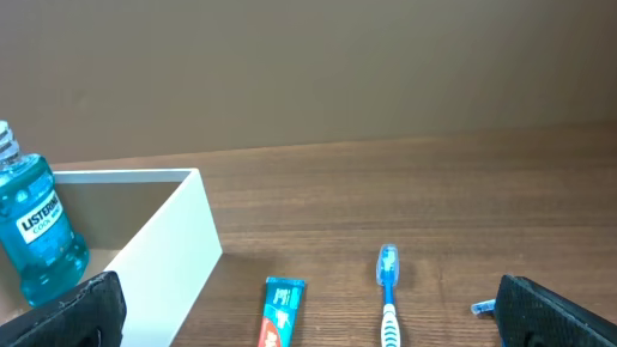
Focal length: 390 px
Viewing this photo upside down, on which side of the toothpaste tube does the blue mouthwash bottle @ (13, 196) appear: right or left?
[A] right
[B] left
[A]
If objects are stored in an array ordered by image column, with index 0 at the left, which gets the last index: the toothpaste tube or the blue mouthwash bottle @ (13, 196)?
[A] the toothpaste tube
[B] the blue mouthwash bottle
[A]
